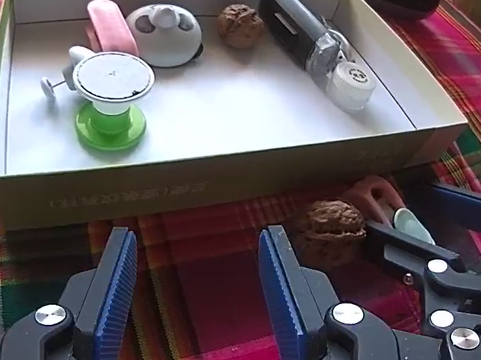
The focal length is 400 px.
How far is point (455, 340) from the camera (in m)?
0.062
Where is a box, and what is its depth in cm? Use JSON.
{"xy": [237, 123], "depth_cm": 20.5}
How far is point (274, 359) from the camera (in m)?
0.130
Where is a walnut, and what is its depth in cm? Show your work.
Pixel: (241, 26)
Edges: (223, 9), (256, 42)
Span in pixels = sqrt((256 - 223)^2 + (42 - 9)^2) = 47 px
Real span ≈ 2.9 cm
Distance = focal length * real span / span in pixels = 400 * 2.9 / 47 = 24.7 cm
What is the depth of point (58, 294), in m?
0.132
